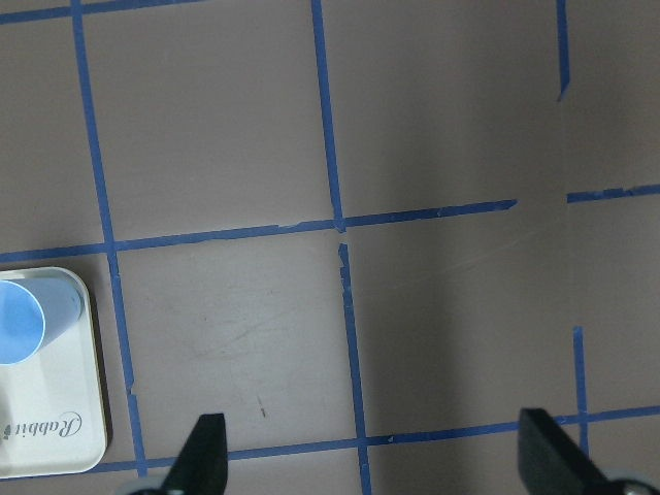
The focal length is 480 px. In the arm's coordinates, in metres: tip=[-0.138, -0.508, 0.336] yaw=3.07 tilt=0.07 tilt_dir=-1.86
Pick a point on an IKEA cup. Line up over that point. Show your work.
IKEA cup: pixel (26, 322)
Going straight down, the gripper lands at: (343, 287)
Gap right in the picture ≈ -0.307 m
Gap up in the picture ≈ -0.021 m
Picture right, in the arm's axes = (cos(yaw), sin(yaw)) = (cos(3.07), sin(3.07)) = (-0.997, 0.072)
Picture up, in the arm's axes = (-sin(yaw), cos(yaw)) = (-0.072, -0.997)
Move = gap right × picture right + gap up × picture up = -0.307 × (-0.997, 0.072) + (-0.021) × (-0.072, -0.997) = (0.308, -0.001) m
Target = tip + move = (-0.138, -0.508) + (0.308, -0.001) = (0.170, -0.509) m
Length of the move = √(0.308² + (-0.001)²) = 0.308 m
Lined up to begin with (within 0.02 m)? 0.308 ≥ 0.02, so no
